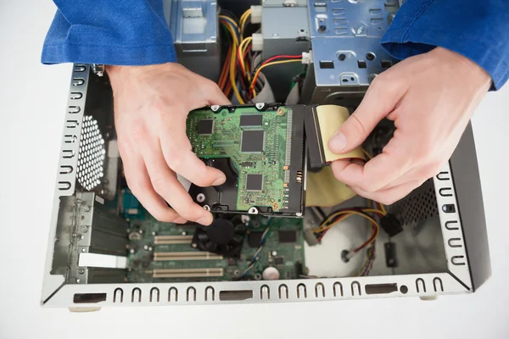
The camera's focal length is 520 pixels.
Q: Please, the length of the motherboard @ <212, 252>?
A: 22.5 cm.
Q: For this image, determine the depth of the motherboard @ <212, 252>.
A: 67.3 cm.
